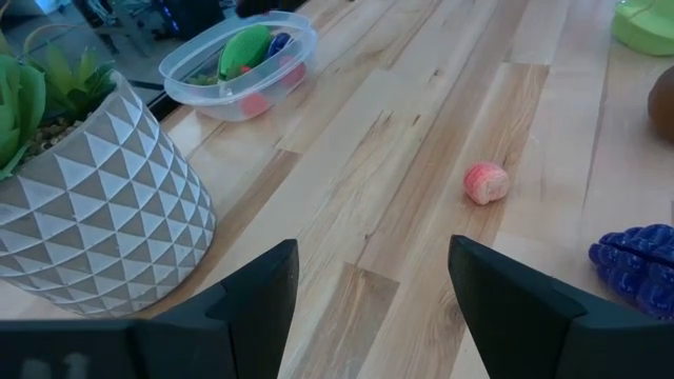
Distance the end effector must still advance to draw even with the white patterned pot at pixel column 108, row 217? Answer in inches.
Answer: 3.1 inches
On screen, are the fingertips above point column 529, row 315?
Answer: yes
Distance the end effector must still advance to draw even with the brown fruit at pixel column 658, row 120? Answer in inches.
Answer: 5.4 inches
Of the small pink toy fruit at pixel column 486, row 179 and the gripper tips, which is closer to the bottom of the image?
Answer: the gripper tips
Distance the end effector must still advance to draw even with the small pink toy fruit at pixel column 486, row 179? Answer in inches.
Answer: 4.6 inches
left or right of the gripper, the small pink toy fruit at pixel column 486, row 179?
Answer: right
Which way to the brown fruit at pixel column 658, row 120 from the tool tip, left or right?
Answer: right
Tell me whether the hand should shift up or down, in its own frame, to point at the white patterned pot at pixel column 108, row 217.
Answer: down
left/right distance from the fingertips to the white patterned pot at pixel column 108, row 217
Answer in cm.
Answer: left by 14.1 centimeters
